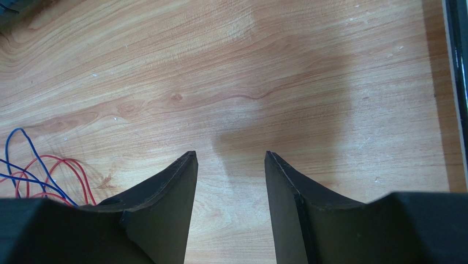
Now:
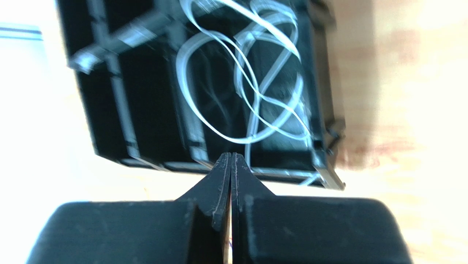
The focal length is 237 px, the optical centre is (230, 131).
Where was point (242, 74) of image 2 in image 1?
out of view
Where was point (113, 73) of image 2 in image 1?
out of view
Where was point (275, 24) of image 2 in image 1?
out of view
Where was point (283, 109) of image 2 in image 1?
out of view
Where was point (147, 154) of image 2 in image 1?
out of view
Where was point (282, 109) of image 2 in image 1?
out of view
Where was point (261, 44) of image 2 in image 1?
out of view
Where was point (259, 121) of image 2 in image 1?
out of view
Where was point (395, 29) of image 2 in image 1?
out of view
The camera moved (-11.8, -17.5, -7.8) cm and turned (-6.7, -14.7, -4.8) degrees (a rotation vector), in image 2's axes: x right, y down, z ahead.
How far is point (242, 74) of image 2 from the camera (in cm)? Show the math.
In image 1: out of view, so can't triangulate
Depth by eye ≈ 26.7 cm
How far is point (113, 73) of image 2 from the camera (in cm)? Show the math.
In image 1: out of view, so can't triangulate
Depth by eye ≈ 29.5 cm
